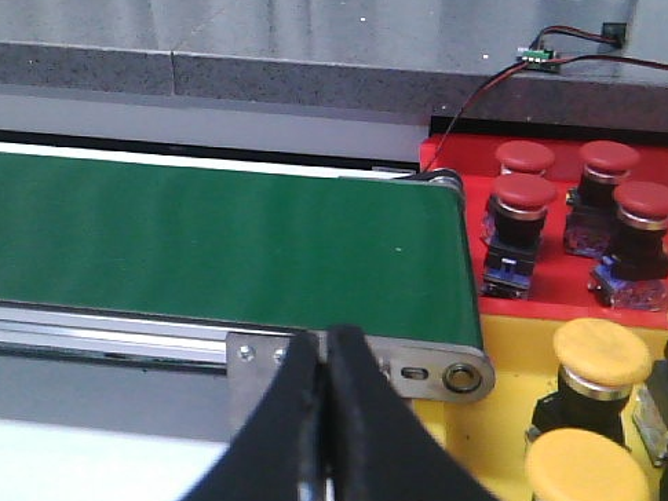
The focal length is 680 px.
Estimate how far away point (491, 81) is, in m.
0.54
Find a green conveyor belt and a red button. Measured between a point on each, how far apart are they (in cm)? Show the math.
Green conveyor belt: pixel (70, 233), depth ≈ 35.6 cm
Red button: pixel (518, 154), depth ≈ 44.3 cm
Difference across the image ≈ 26.4 cm
Depth difference = 44.3 - 35.6 = 8.7 cm
Distance = sqrt(difference across the image^2 + depth difference^2) = sqrt(26.4^2 + 8.7^2) = 27.8 cm
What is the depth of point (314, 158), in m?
0.61
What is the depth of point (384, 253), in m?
0.35
